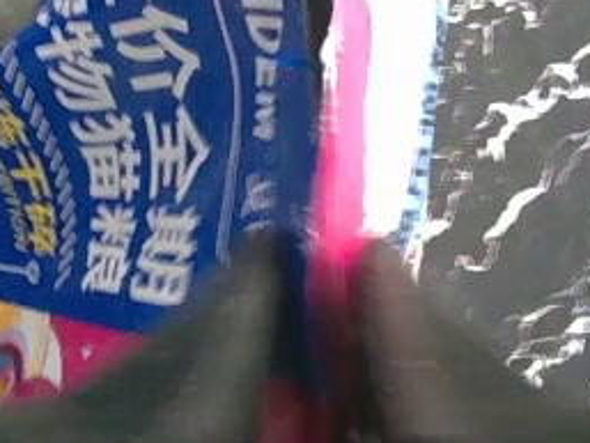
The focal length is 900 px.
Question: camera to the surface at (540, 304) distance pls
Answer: Roughly 54.1 centimetres.

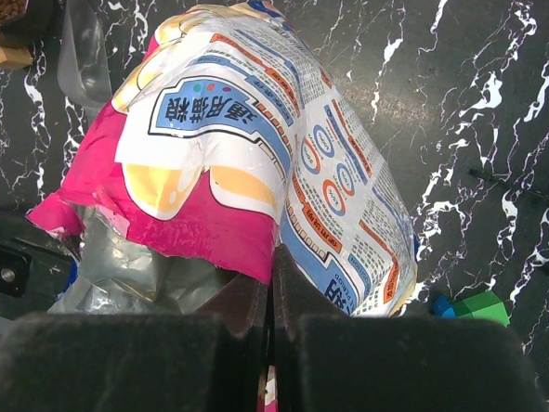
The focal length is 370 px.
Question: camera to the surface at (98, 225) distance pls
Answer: Roughly 15.7 centimetres.

